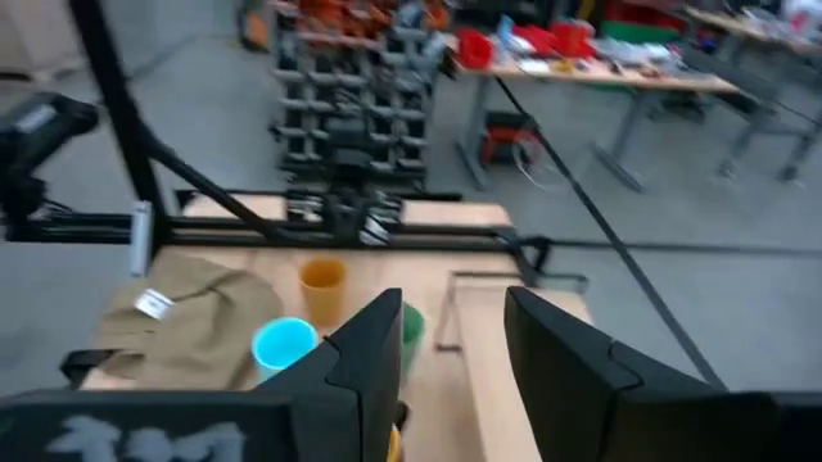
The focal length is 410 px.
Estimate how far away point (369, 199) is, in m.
0.65
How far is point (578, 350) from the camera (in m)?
0.07
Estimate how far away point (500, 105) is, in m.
3.66
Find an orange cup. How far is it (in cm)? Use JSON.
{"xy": [324, 270], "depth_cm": 69.2}
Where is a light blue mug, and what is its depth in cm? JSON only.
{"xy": [284, 342], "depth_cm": 59.9}
